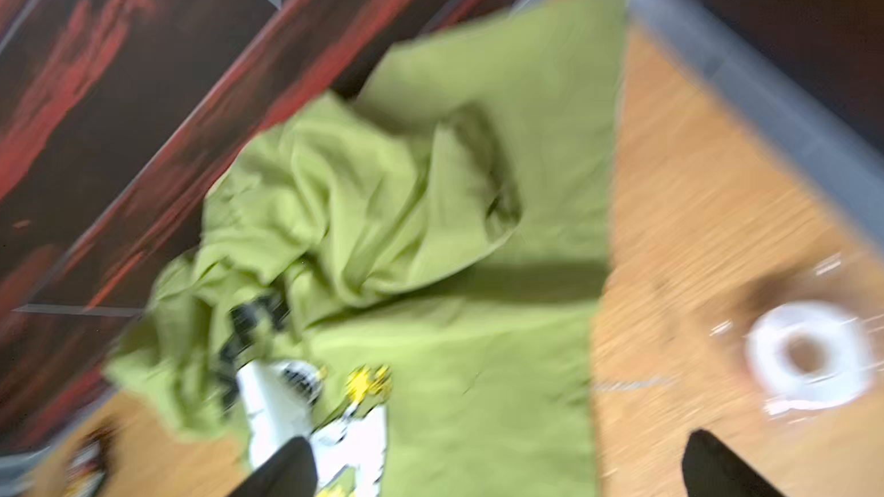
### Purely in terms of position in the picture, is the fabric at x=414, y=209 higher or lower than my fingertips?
Higher

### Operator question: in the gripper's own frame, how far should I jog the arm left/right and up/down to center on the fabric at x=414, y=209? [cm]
7.2 cm left, then 5.2 cm down

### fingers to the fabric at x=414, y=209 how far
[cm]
Roughly 28.2 cm

